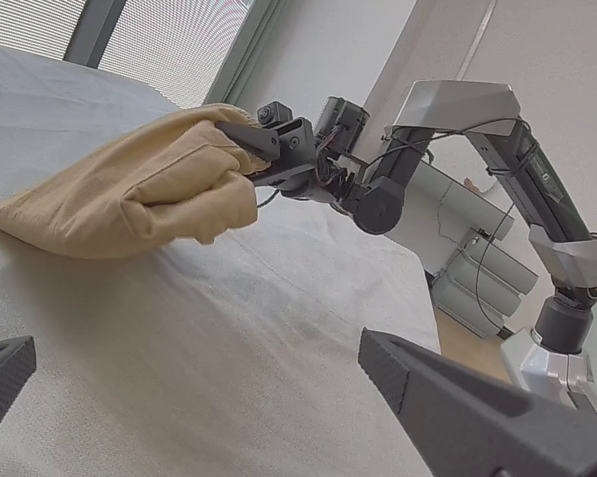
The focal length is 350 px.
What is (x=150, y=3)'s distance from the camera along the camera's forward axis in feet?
4.020

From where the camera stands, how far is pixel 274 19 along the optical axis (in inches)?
75.69

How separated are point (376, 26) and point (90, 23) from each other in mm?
1618

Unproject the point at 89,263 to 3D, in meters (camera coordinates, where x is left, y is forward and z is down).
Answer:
(0.201, 0.302, 0.032)

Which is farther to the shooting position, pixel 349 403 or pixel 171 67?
pixel 171 67

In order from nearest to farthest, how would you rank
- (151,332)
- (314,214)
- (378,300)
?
(151,332)
(378,300)
(314,214)

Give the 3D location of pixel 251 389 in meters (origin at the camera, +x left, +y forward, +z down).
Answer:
(0.037, 0.316, 0.140)

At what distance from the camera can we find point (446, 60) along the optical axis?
8.111 feet

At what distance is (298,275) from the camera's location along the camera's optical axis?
22.67 inches

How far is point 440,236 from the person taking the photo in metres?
2.793

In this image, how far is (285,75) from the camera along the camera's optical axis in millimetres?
2027

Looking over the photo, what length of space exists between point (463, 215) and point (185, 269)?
101.35 inches

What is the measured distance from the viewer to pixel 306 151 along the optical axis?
0.348 metres

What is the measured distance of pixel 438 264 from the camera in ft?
9.299

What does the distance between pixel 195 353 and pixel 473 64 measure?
9.681 ft

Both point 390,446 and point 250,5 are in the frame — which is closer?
point 390,446

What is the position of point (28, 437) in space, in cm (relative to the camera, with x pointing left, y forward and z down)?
(14.6, 15.4, 12.9)

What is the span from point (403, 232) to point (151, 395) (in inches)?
108.01

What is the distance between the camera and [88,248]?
0.737 feet

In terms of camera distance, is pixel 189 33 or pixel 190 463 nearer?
pixel 190 463

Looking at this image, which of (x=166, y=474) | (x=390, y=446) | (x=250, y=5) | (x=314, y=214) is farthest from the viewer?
(x=250, y=5)

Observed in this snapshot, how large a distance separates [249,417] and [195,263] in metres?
0.208

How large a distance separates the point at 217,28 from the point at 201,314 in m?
1.891
